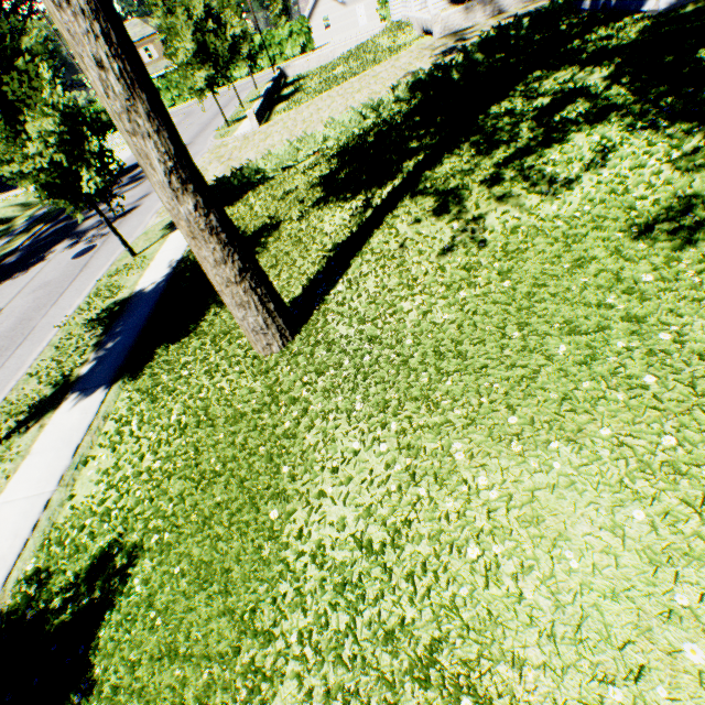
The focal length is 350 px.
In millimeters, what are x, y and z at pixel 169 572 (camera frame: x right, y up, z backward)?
(-1996, -2391, -3836)

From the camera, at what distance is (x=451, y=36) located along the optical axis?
1750cm

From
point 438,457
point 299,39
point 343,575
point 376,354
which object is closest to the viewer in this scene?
point 343,575

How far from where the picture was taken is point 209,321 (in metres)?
7.26

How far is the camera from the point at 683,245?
3.84m

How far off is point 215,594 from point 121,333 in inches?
276

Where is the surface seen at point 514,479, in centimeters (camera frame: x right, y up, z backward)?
(141, -110, -306)

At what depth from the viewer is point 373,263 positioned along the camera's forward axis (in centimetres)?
609

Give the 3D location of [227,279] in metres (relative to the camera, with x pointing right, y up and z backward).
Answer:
(-1.68, 0.98, -4.72)

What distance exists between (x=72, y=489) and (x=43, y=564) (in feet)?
3.48

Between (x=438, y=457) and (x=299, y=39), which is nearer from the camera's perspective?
(x=438, y=457)

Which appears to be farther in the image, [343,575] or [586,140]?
[586,140]

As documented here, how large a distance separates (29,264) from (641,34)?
869 inches

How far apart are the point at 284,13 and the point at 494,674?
8216 centimetres

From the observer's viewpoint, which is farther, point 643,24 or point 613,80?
point 643,24

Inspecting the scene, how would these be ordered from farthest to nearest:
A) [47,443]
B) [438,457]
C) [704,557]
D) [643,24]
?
[643,24], [47,443], [438,457], [704,557]

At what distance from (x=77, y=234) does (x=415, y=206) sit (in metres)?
17.3

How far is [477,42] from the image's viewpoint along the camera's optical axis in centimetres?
1115

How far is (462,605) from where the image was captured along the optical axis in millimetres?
2664

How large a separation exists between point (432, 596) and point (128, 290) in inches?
422

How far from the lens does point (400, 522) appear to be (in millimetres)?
3154

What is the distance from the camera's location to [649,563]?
2.40m

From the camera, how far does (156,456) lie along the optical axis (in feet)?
17.2
